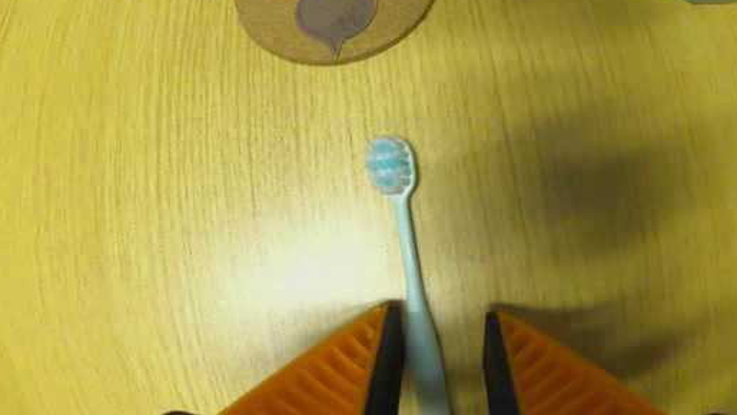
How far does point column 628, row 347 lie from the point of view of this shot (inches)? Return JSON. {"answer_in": 5.5}
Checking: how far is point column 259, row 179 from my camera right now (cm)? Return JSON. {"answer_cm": 15.6}
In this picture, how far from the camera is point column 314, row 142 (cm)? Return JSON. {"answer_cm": 15.4}
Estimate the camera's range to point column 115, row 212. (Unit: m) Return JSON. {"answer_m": 0.166}
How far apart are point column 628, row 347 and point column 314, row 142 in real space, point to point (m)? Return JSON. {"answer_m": 0.140}
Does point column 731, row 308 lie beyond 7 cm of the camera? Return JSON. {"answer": true}
